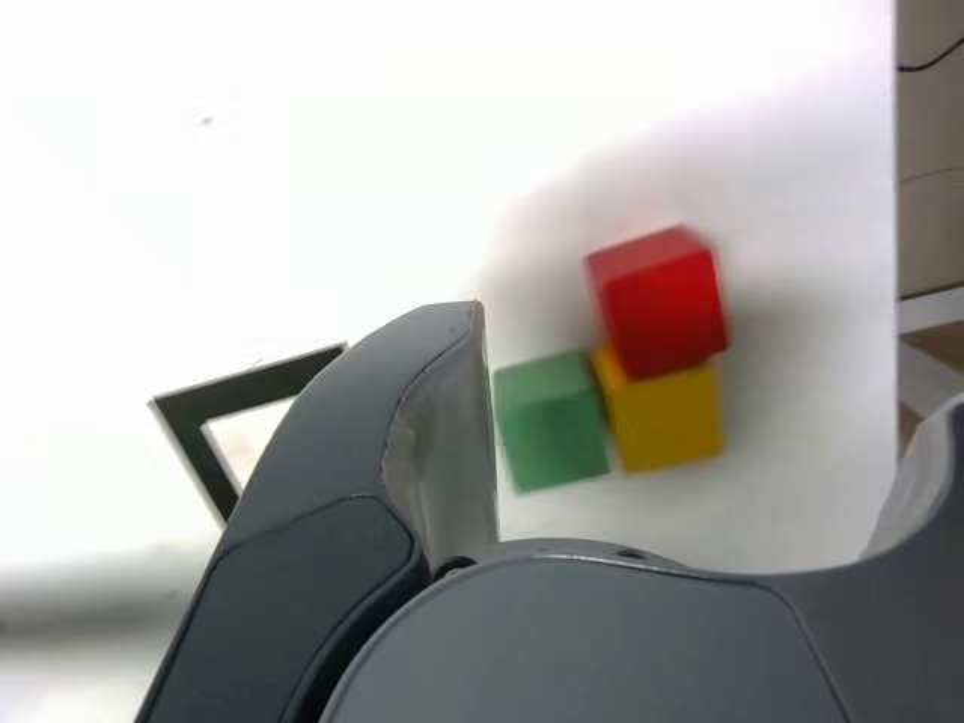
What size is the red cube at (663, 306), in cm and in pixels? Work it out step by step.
True size: about 5.4 cm
Endpoints: (641, 236), (683, 367)
Size in the image = sqrt((683 - 641)^2 + (367 - 236)^2) = 138 px
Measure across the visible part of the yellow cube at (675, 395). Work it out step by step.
True size: about 4.1 cm
Endpoints: (608, 412), (715, 386)
Size in the image = sqrt((715 - 608)^2 + (412 - 386)^2) = 110 px
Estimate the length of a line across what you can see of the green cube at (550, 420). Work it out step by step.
True size: about 5.3 cm
Endpoints: (536, 360), (565, 481)
Size in the image = sqrt((565 - 536)^2 + (481 - 360)^2) = 124 px
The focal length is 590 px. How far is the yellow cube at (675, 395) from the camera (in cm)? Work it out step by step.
Distance = focal length * true size / size in the image = 590 * 4.1 / 110 = 22.0 cm
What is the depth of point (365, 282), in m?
0.24
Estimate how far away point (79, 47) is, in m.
0.21
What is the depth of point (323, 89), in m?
0.22
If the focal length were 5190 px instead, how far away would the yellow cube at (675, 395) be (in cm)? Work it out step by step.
Distance = focal length * true size / size in the image = 5190 * 4.1 / 110 = 193.4 cm
